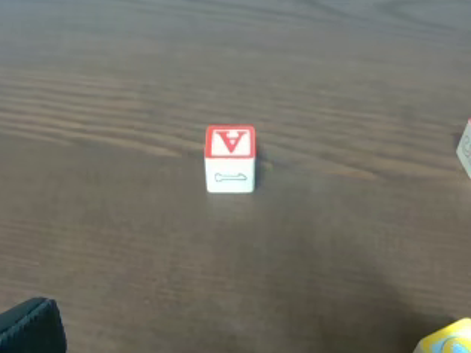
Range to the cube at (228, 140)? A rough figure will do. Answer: about 0.30 metres
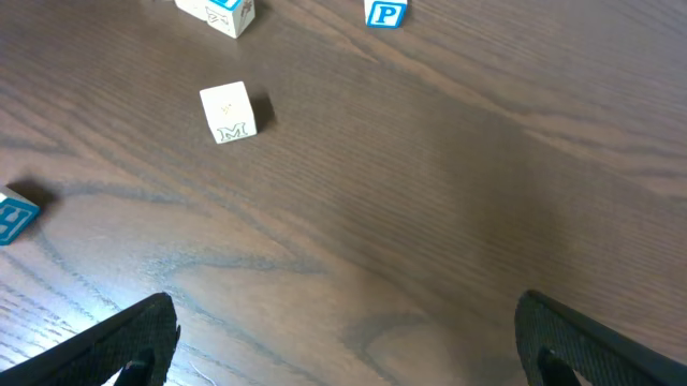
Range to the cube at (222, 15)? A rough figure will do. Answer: about 0.27 metres
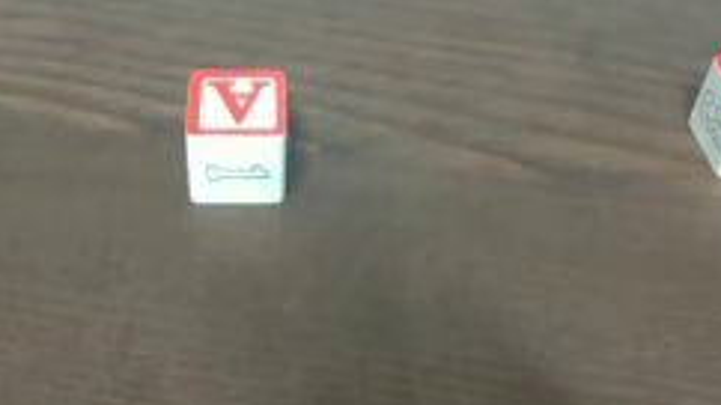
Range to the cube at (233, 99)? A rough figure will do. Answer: about 0.30 metres
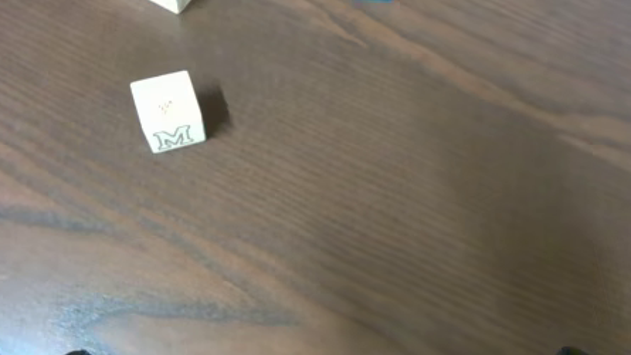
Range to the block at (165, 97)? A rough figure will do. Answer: about 0.24 metres
